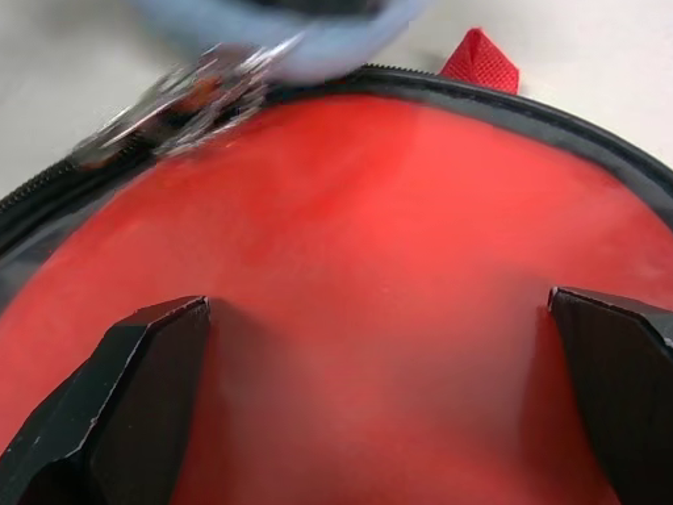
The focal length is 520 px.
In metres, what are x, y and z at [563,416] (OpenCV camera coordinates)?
(0.040, 0.029, 0.093)

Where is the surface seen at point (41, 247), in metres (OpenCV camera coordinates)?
(-0.059, -0.001, 0.100)

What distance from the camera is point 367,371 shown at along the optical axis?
0.10 m

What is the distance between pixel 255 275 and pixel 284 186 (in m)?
0.02

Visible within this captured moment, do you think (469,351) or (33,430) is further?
(469,351)

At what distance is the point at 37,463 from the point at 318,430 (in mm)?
47

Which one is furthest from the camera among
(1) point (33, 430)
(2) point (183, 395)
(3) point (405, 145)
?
(3) point (405, 145)

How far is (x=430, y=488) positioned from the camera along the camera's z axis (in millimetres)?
87

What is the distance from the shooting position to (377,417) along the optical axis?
0.302 ft

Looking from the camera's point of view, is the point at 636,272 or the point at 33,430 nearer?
the point at 33,430

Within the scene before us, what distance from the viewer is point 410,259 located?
0.344 ft

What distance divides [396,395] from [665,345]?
0.04 metres

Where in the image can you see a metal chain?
(187,95)

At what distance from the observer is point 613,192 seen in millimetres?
116

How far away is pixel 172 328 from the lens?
0.08m

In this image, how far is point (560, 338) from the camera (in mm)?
98

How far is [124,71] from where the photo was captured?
0.13 metres

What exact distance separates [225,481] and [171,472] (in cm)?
1.1
